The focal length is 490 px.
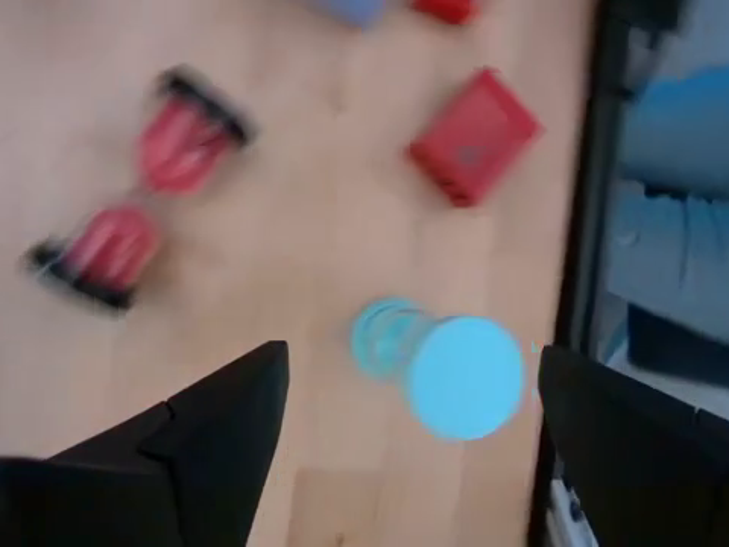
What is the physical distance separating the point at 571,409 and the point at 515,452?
21.8 cm

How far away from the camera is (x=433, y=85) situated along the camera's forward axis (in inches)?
10.66

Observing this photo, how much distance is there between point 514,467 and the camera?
0.29 metres

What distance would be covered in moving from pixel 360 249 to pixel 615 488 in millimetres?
195

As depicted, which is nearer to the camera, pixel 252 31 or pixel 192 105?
pixel 192 105

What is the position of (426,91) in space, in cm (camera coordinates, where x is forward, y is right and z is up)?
(27.0, 3.4, 9.9)

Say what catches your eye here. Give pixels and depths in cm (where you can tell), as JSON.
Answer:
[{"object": "red block", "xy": [471, 139], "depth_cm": 24.5}, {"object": "red hourglass", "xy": [142, 189]}, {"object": "cyan-capped hourglass", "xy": [438, 365], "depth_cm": 16.8}]

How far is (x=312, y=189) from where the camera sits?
0.26 metres

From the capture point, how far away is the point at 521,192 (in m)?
0.28

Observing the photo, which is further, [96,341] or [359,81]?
[359,81]

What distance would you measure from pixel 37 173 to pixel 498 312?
245 millimetres

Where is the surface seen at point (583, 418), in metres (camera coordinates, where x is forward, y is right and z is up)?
(0.086, 0.039, -0.026)

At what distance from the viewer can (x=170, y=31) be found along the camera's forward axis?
0.24m

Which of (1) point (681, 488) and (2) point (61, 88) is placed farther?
(2) point (61, 88)

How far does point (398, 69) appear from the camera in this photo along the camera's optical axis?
26.6 centimetres

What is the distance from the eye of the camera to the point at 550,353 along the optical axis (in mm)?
102

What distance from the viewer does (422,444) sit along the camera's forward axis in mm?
272

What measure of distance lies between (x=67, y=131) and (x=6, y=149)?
27 millimetres
